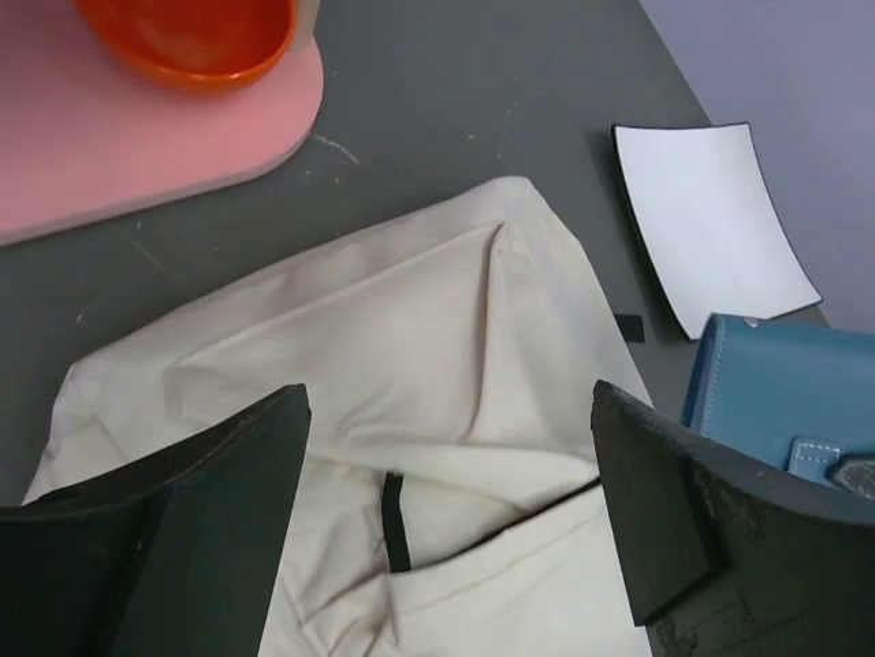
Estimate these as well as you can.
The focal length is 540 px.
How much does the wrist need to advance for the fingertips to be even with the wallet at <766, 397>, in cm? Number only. 5.6
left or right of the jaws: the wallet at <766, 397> right
